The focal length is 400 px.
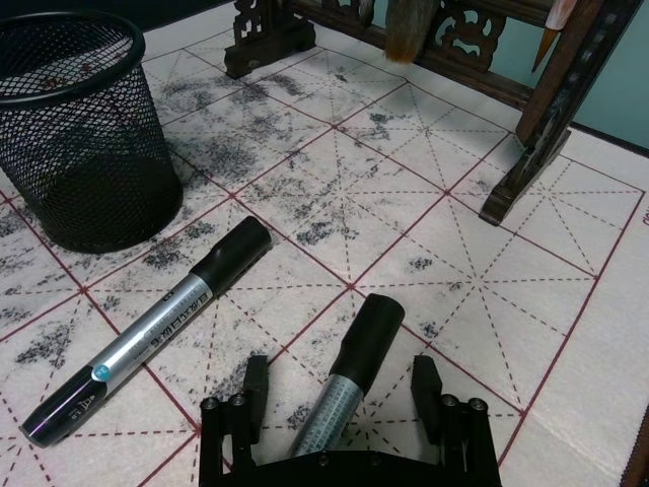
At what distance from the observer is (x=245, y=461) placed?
11.9cm

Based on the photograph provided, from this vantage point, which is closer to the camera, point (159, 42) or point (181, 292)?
point (181, 292)

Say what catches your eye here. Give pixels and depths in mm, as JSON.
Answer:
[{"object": "pen holder", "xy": [81, 131], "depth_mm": 172}]

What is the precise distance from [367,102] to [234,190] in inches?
5.62

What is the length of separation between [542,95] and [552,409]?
0.166 metres

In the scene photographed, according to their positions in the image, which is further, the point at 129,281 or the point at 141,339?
the point at 129,281

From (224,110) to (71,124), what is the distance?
164mm

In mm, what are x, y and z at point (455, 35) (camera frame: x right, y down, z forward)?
(84, -132, 250)

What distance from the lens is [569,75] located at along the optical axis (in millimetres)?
204

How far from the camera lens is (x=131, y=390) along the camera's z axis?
6.95 inches

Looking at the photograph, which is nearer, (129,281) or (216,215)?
(129,281)

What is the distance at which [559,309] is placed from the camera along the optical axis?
20.9 cm

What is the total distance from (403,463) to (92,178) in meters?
0.181

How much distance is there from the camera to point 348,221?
0.245 metres

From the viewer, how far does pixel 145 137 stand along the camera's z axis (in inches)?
8.04

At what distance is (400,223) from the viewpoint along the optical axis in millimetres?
245

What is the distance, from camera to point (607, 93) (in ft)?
1.023

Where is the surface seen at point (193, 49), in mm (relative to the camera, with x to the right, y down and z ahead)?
(-125, -189, 385)
